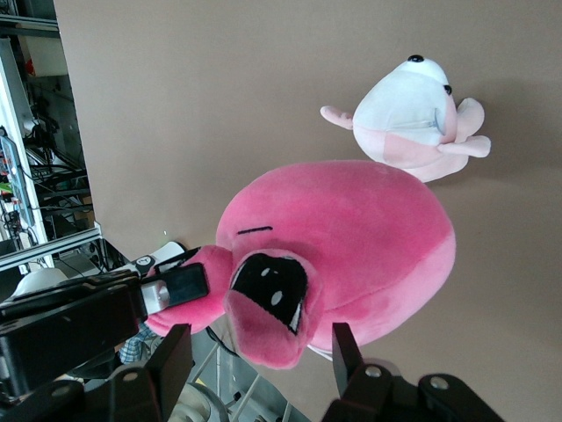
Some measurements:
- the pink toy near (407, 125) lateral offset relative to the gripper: 12.9 cm to the right
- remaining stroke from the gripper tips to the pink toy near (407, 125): 17.0 cm
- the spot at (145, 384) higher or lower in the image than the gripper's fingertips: lower
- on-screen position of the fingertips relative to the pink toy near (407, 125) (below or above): below
